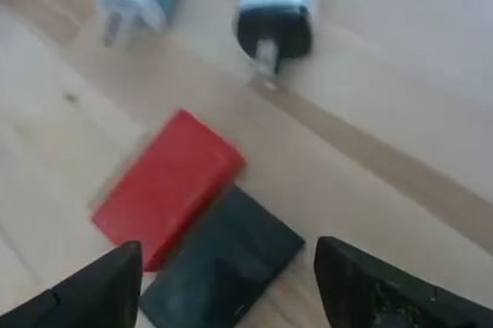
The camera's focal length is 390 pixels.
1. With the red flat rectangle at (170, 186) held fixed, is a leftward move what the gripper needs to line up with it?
yes
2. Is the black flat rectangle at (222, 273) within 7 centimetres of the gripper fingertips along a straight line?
yes
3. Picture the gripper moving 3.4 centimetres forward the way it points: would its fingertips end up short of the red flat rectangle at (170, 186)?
yes
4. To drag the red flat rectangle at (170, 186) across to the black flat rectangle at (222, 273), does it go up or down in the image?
down
